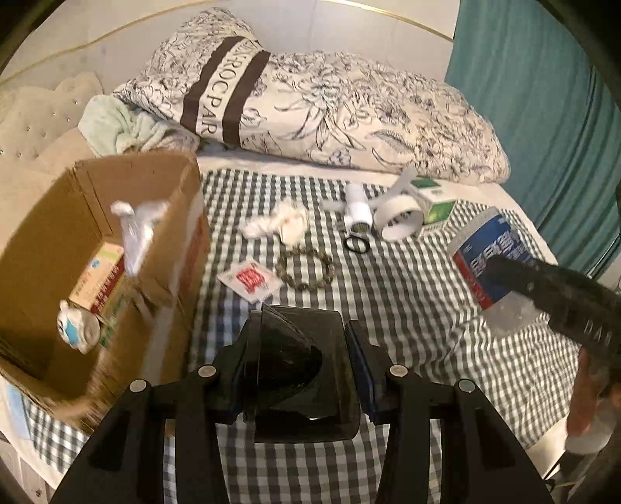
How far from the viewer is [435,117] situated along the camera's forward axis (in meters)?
0.53

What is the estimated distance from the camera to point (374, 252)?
35.3 centimetres

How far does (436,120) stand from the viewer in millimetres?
525

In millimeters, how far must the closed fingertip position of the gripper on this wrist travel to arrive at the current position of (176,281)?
117

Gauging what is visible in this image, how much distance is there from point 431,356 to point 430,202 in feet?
0.76

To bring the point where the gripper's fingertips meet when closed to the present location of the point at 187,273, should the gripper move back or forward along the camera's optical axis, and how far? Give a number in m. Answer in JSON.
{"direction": "forward", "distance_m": 0.087}

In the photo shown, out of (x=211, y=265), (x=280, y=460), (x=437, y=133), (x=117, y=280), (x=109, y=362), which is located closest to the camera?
(x=109, y=362)

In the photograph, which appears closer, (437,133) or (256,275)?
(256,275)

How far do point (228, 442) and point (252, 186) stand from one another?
404 mm

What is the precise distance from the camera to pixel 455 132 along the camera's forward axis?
0.51 metres

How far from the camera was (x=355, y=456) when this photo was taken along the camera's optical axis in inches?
6.59

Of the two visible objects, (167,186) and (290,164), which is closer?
(167,186)

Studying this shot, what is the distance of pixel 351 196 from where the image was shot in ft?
1.25

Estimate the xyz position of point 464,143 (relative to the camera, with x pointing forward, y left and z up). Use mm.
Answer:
(502, -469, 353)

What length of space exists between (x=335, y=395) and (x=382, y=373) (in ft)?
0.07

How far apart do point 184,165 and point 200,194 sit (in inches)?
1.53

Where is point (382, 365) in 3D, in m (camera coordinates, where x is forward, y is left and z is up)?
(0.079, -0.030, -0.037)

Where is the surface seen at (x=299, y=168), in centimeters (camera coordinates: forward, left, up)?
(49.2, 0.6, 21.1)

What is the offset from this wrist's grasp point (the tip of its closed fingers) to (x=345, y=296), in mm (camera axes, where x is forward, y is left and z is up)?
(163, -55, -4)

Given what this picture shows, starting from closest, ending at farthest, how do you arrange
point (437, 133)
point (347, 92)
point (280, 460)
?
point (280, 460)
point (347, 92)
point (437, 133)

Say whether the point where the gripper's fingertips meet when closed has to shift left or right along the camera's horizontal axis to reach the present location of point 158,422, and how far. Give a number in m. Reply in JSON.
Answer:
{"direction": "left", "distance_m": 0.047}

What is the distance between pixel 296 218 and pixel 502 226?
26.0 centimetres

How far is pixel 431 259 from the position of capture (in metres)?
0.35

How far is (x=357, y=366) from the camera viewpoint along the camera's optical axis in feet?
0.28

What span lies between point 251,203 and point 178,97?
0.29m

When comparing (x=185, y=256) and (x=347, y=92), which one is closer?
(x=185, y=256)

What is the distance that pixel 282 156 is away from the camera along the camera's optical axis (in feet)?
1.59
